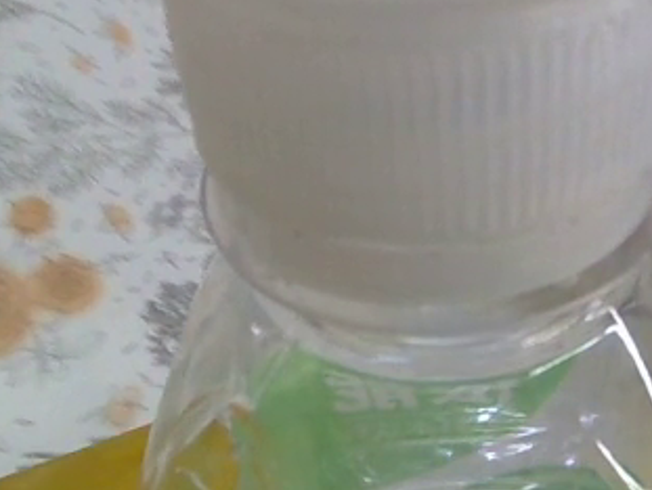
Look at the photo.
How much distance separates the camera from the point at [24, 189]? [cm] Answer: I'd say 43.1 centimetres.
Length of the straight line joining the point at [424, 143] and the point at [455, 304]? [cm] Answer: Close to 1.9 centimetres.
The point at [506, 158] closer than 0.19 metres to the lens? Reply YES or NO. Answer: YES
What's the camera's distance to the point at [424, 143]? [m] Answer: Depth: 0.083 metres.
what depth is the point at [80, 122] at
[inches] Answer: The camera is 18.6 inches from the point at [80, 122].
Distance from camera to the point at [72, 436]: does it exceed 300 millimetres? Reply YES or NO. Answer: YES
